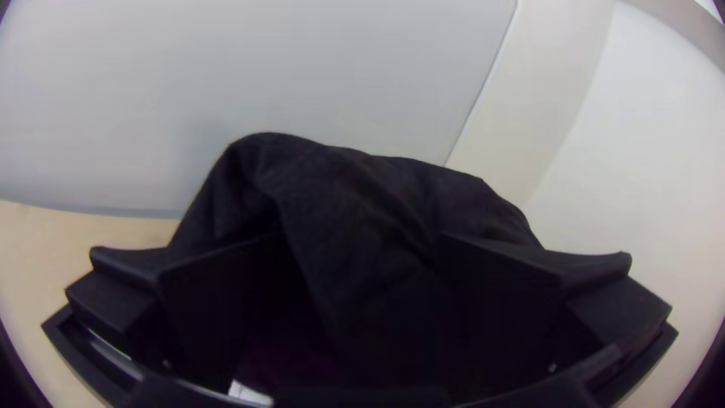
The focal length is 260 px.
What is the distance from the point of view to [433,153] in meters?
0.577

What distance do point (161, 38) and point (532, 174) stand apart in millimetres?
1341

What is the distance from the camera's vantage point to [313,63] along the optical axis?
333 mm

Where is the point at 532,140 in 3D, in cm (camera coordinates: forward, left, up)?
(82.4, -63.6, 12.2)

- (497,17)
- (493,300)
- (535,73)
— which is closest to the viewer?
(493,300)

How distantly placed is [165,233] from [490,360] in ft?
1.211

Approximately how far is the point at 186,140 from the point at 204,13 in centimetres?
17.4

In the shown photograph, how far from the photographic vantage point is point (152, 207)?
1.018 ft

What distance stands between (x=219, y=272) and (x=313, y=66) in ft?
1.079

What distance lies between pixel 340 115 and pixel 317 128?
0.043 m

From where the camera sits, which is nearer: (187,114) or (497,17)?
(187,114)

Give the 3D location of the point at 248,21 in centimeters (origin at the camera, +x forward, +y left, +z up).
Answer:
(25.6, 14.1, 18.6)

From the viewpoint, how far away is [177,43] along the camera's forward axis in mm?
223

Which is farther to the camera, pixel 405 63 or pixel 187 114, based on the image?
pixel 405 63

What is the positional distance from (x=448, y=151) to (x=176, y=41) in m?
0.584

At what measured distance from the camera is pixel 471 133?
1.991 ft

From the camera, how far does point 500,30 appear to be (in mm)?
447

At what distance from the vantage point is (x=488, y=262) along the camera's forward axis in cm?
6.8

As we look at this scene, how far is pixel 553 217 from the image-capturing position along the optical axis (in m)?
1.095

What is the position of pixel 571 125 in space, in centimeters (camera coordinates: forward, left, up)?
(100.5, -107.5, 24.5)

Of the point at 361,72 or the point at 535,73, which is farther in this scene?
the point at 535,73

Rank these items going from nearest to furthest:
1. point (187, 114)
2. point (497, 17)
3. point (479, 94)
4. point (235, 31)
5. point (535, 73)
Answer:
point (235, 31) < point (187, 114) < point (497, 17) < point (479, 94) < point (535, 73)

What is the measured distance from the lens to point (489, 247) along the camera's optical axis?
0.069m
